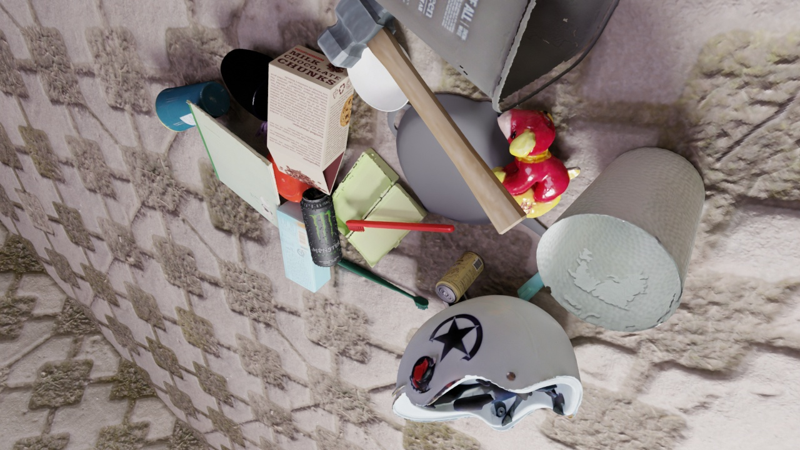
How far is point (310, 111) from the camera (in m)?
0.800
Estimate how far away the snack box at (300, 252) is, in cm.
104.9
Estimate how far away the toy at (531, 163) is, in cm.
65.8
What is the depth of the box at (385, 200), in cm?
90.6
